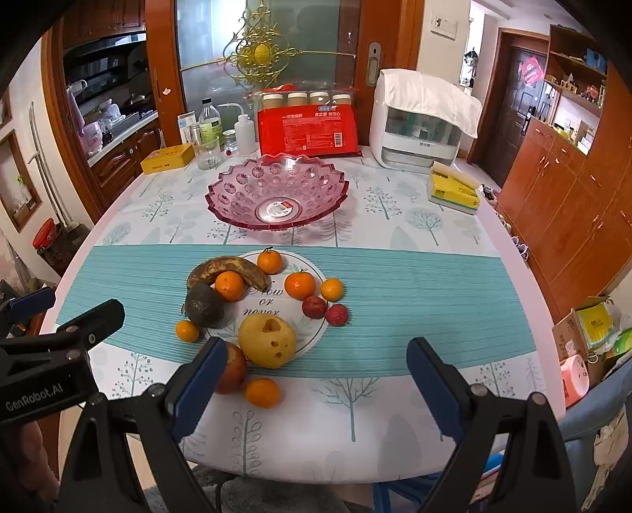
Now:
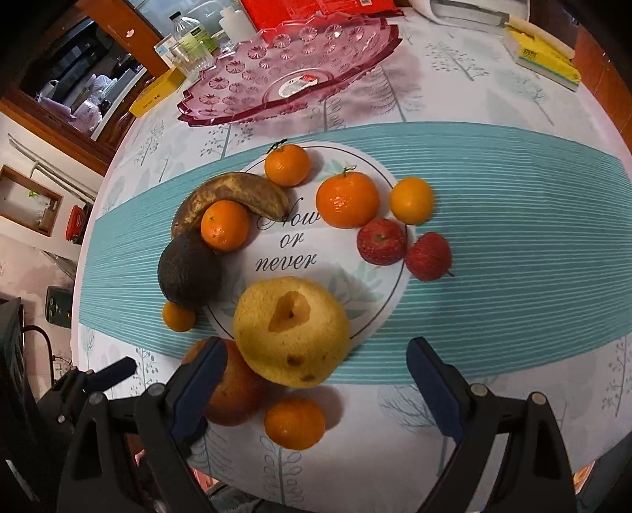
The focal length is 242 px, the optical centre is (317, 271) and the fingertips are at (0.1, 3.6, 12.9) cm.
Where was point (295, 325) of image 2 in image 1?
[274, 331]
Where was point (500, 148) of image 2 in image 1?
[391, 263]
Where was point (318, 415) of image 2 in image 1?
[276, 387]
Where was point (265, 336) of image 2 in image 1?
[260, 333]
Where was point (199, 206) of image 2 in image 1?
[213, 270]
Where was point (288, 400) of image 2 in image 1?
[260, 379]
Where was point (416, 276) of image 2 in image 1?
[330, 324]
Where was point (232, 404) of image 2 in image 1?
[231, 374]
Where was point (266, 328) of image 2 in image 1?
[261, 330]
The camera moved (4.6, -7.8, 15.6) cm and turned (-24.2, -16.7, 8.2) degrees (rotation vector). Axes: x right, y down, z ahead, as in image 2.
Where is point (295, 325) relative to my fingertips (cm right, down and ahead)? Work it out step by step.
Same point in image 1: (274, 331)
Lens distortion: small
Corrected for the turn = (274, 331) rotated by (24.2, 16.7, -8.2) degrees = (347, 227)
Shift in y = 227 - 325 = -98 px
Pixels from centre = 227 - 271 = -44 px
Depth = (focal length * move down - pixels from centre * move ahead) / shift = (242 * (-7.8) - (-44) * 15.6) / (-98) = (-1887.6 - (-686.4)) / (-98) = -1201.2 / (-98) = 12.3 cm
Right of the camera = (x - centre x) * depth / focal length = (295 - 317) * 12.3 / 242 = -1.1 cm
Down from the camera = (y - centre y) * depth / focal length = (325 - 271) * 12.3 / 242 = 2.7 cm
From the fingertips = (right, down, depth) - fingertips = (-1.1, 2.7, 12.3) - (0.1, 3.6, 12.9) = (-1.2, -0.9, -0.6) cm
Is that point where the fingertips would close? maybe
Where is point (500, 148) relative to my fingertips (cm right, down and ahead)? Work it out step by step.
Same point in image 1: (391, 263)
Lens distortion: too large to triangulate
Estimated depth: about 16.0 cm
Right of the camera: about 17.7 cm
Down from the camera: about -11.9 cm
From the fingertips = (right, down, depth) - fingertips = (17.7, -11.9, 16.0) - (0.1, 3.6, 12.9) = (17.6, -15.5, 3.1) cm
Is that point where the fingertips would close? no
